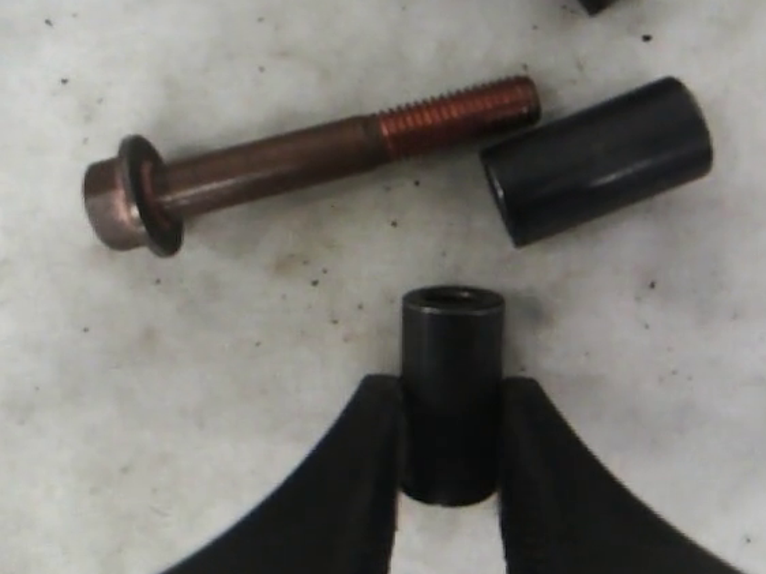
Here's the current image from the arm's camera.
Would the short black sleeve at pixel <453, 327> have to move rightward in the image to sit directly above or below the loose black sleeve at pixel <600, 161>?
yes
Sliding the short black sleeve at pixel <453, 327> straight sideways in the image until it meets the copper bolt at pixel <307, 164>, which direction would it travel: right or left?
left
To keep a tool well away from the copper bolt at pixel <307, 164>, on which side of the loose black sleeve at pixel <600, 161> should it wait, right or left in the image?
right
